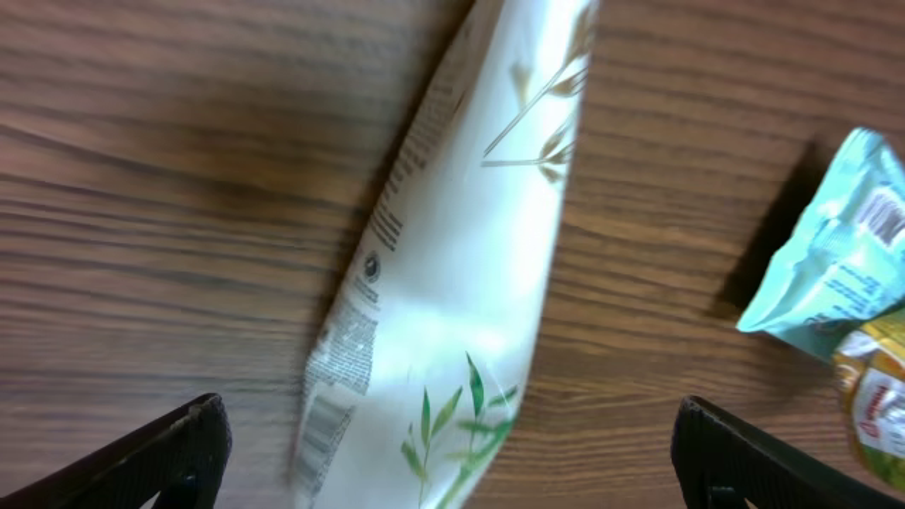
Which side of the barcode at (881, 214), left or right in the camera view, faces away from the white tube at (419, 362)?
right
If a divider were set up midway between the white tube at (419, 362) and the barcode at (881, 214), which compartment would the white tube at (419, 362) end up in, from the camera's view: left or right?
left
